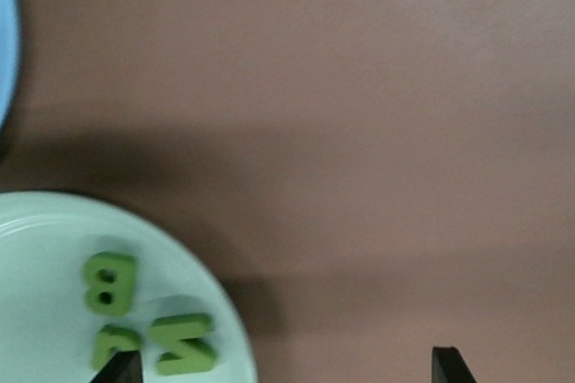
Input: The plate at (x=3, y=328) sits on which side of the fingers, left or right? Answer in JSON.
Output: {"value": "left"}
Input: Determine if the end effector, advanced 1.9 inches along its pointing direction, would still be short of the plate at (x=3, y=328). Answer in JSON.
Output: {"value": true}
